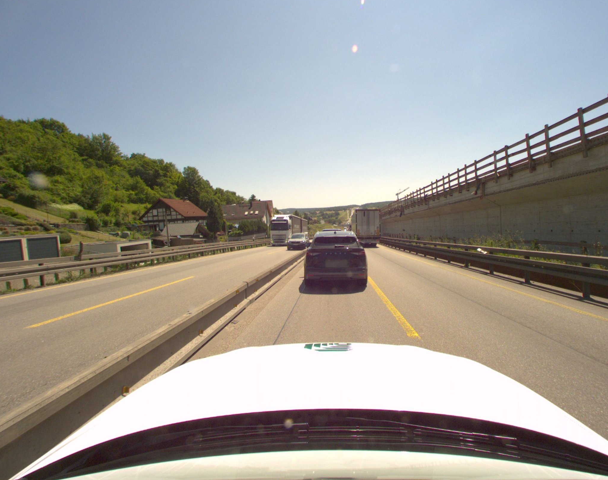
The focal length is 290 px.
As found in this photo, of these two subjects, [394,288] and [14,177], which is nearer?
[394,288]

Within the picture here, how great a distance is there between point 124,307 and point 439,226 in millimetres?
26045

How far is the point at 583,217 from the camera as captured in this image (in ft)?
35.3

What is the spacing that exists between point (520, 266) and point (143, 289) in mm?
10991

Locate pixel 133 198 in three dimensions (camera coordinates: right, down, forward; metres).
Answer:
(-45.41, -11.02, 81.38)

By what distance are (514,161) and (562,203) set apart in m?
2.76

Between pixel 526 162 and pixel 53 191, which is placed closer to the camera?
pixel 526 162

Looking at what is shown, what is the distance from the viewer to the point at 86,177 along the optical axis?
217 feet

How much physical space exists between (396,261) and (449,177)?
997 centimetres

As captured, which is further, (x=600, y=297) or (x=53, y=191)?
(x=53, y=191)

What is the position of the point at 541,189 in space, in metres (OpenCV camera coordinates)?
(10.57, -2.21, 12.08)

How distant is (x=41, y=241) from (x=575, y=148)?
38.5 metres

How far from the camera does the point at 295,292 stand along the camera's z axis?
7668 mm

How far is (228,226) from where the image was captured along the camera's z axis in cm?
7556

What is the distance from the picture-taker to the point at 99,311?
645 centimetres

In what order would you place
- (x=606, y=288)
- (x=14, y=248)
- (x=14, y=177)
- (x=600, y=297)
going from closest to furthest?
(x=600, y=297)
(x=606, y=288)
(x=14, y=248)
(x=14, y=177)

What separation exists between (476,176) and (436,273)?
973 centimetres

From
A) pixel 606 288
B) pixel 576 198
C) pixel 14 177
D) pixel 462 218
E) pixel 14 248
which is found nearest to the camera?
pixel 606 288

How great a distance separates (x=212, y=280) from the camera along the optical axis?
10.1 m

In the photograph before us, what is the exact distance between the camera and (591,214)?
10.4 metres

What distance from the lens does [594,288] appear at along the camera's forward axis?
6.75m

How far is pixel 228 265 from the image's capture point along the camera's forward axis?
14.8 meters

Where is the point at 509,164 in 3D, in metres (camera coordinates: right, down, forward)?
(10.12, -3.65, 13.44)
